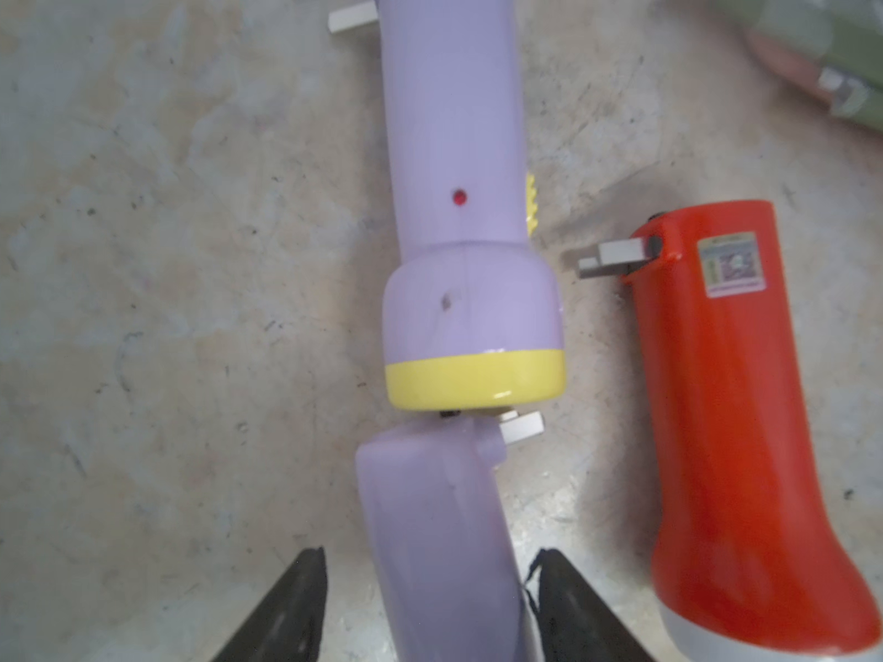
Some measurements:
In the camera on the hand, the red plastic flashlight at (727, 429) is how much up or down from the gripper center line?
up 1.2in
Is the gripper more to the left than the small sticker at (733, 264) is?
yes
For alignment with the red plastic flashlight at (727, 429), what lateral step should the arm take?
right 3.0in
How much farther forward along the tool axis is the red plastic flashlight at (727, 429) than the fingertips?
0.5in
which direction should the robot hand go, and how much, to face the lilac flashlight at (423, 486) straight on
right 0.0in, up 1.0in
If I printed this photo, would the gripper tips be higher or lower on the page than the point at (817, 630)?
higher
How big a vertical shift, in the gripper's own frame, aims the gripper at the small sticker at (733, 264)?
up 2.5in
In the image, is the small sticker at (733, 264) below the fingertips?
no
